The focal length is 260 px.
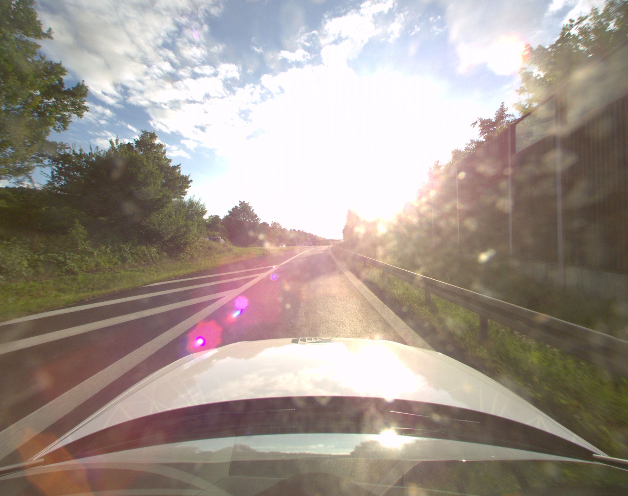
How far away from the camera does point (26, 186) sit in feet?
34.4

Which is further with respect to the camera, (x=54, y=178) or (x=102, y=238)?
(x=102, y=238)

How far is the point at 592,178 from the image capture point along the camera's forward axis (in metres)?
5.30

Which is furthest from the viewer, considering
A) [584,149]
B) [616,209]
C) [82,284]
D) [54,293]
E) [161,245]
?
[161,245]

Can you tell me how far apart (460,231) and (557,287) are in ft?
20.8

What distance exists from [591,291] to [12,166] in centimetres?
1712

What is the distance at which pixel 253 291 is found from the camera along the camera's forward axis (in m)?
7.79

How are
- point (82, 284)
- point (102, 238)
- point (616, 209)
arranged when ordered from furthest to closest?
point (102, 238) → point (82, 284) → point (616, 209)

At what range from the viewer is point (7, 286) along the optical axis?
7498 millimetres

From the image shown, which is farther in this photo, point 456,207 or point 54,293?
point 456,207

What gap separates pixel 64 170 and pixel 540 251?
60.8 ft

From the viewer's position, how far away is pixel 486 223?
963cm

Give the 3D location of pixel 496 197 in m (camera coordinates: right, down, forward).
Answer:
(6.23, -1.70, 8.90)

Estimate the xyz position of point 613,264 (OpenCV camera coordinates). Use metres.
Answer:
(5.52, 0.30, 4.88)

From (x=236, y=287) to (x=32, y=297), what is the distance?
5.89 metres

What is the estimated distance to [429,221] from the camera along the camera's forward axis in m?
16.7

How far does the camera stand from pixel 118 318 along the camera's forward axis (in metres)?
5.10

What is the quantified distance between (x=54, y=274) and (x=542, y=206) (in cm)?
1573

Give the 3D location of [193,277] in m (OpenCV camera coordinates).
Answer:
(-5.16, 1.25, 10.94)

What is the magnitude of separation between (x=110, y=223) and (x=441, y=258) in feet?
60.7

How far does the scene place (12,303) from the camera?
676cm

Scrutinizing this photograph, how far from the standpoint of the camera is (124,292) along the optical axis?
7.69 metres
